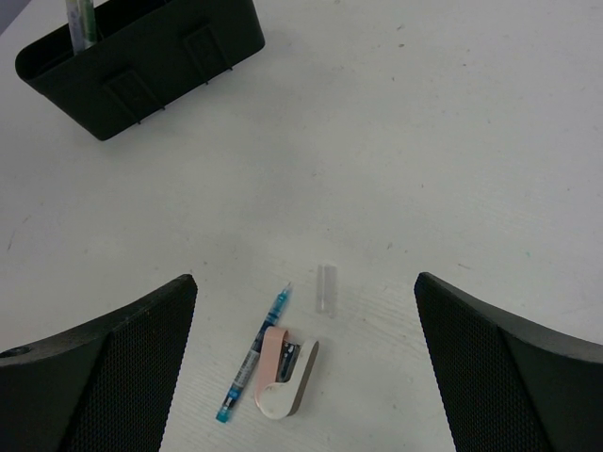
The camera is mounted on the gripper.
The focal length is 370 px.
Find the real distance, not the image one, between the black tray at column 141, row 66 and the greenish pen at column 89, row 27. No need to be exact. ~5 centimetres
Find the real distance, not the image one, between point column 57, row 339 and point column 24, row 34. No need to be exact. ~65 centimetres
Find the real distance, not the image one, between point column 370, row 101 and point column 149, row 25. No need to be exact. ~23 centimetres
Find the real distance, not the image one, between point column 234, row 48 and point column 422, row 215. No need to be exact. ~28 centimetres
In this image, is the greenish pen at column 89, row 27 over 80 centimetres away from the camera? No.
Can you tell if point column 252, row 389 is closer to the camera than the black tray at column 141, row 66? Yes.
